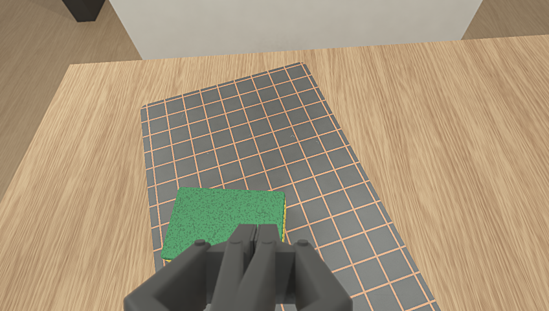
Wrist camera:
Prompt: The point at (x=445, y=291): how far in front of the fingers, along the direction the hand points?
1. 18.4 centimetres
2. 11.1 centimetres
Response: 2

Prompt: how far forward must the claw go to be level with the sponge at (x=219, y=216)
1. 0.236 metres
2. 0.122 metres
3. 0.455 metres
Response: 2

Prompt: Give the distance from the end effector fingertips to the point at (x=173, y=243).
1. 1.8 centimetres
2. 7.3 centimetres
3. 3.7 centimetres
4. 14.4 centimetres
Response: 4

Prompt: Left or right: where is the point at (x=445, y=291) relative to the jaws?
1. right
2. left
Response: 1

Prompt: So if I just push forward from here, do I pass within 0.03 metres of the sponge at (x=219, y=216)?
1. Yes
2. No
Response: 2

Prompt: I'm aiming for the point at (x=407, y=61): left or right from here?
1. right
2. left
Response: 1

